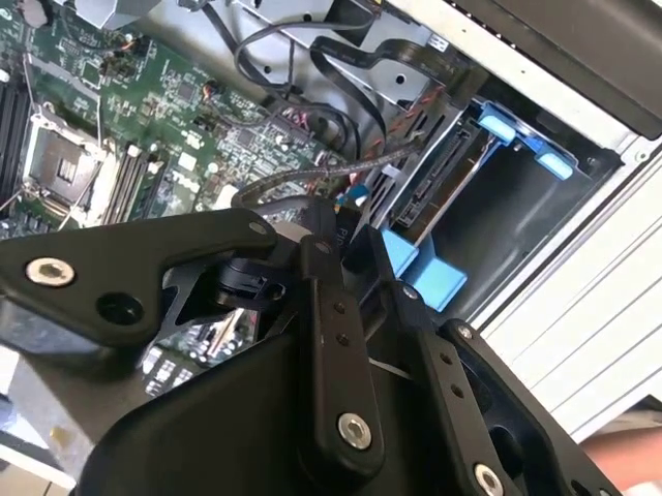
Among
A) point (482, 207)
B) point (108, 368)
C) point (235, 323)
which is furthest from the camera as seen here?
point (235, 323)

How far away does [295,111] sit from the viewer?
1.044 feet

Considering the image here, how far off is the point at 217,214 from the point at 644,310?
420 mm

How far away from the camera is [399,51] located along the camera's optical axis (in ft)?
0.459

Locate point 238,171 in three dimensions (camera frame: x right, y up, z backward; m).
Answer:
(-0.078, 0.064, -0.350)

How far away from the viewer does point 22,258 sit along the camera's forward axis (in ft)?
0.219

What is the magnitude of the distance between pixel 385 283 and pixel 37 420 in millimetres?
92

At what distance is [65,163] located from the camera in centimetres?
36.8

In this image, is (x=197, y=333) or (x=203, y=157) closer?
(x=203, y=157)

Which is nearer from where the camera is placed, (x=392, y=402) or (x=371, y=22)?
(x=392, y=402)

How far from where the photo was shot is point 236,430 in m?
0.065

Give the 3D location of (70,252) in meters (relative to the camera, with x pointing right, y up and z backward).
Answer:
(-0.047, -0.001, -0.073)

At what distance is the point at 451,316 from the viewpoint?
23.7 cm

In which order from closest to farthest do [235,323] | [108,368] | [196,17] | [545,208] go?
[108,368]
[545,208]
[196,17]
[235,323]

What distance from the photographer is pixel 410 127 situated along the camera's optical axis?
23.8cm

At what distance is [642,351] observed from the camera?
0.392 meters

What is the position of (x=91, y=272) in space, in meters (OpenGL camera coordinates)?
(-0.042, -0.005, -0.072)

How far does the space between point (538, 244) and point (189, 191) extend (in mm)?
285

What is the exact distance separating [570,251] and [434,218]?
221 mm

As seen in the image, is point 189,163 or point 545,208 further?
point 189,163

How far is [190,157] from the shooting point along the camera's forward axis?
35.1 cm

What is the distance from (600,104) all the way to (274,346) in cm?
15.9

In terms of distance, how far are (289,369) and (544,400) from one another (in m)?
0.444
